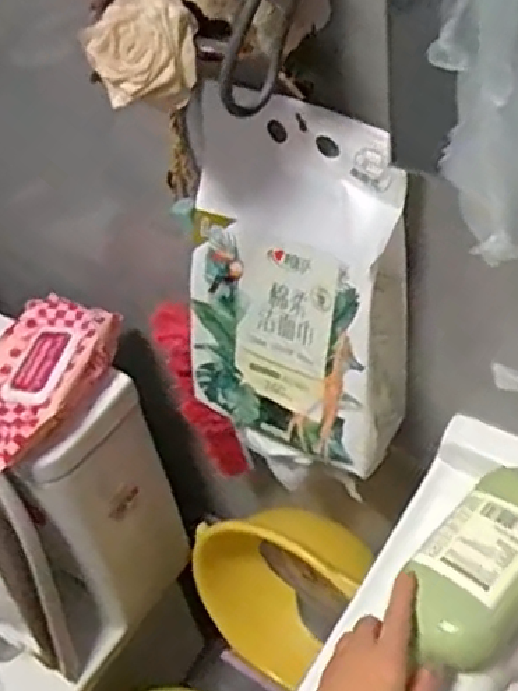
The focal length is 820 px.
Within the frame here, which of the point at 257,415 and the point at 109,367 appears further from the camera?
the point at 109,367

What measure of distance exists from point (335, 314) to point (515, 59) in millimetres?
374

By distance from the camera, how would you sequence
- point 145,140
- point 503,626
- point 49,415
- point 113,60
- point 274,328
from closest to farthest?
point 113,60
point 503,626
point 274,328
point 49,415
point 145,140

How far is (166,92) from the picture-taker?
0.499 metres

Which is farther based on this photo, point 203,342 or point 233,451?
point 233,451

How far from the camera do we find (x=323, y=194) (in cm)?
61.8

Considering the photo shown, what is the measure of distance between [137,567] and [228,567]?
0.115 meters

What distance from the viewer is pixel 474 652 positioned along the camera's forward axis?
1.932 feet

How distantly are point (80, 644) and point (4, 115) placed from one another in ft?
2.228

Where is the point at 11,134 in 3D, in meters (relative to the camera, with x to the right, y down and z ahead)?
(-0.331, -0.283, 1.089)

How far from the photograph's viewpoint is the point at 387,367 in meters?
0.702

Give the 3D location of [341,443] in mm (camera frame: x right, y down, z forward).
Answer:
(72, 84, 716)

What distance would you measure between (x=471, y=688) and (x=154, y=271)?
2.273ft

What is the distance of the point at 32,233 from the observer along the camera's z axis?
3.761 feet

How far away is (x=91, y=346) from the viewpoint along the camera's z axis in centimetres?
86.7

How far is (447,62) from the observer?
0.316m

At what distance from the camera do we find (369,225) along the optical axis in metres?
0.598

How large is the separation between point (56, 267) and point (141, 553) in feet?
1.344

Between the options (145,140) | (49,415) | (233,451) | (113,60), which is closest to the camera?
(113,60)

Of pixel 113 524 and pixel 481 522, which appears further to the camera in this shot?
pixel 113 524

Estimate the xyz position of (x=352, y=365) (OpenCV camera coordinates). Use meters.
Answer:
(0.074, 0.015, 0.644)

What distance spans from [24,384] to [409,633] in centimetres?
47.1

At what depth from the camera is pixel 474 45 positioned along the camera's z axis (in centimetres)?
30.1
